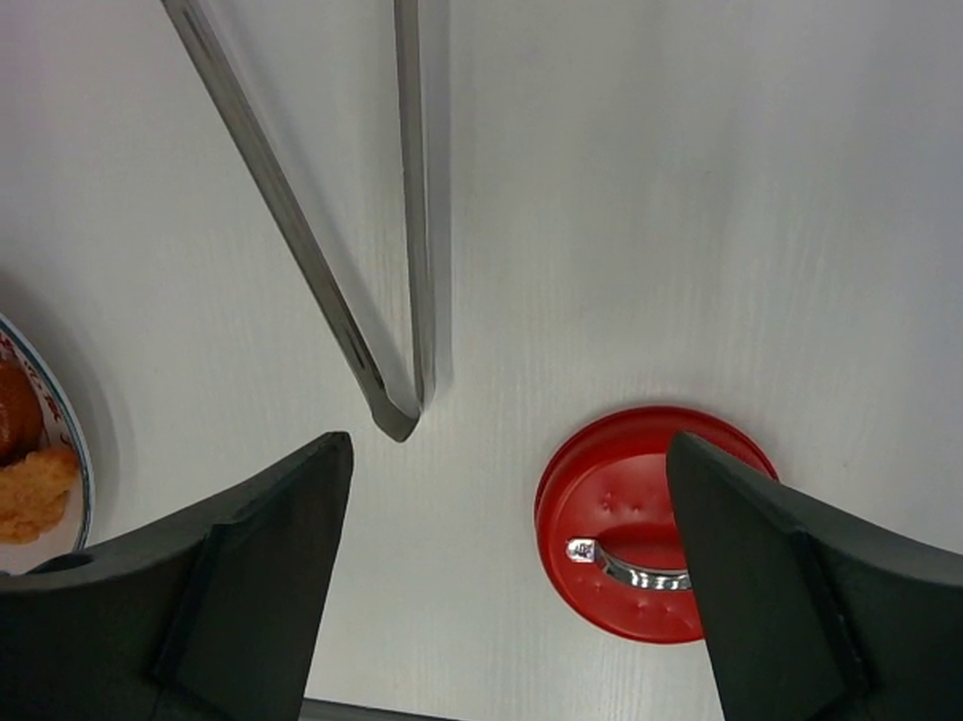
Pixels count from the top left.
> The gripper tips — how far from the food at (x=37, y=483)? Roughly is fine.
262 mm.
